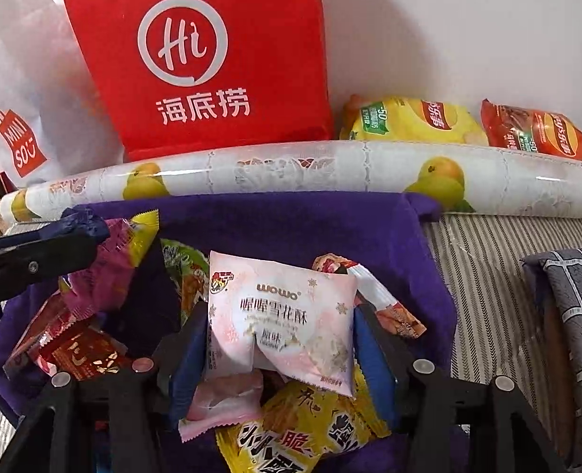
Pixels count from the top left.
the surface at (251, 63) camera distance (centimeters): 20.1
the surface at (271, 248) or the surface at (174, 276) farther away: surface at (271, 248)
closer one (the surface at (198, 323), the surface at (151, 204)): surface at (198, 323)
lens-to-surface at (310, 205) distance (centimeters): 21.8
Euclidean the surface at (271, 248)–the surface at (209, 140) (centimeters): 12.5
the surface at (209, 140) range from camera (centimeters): 26.2
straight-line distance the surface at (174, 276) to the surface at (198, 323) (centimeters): 5.6
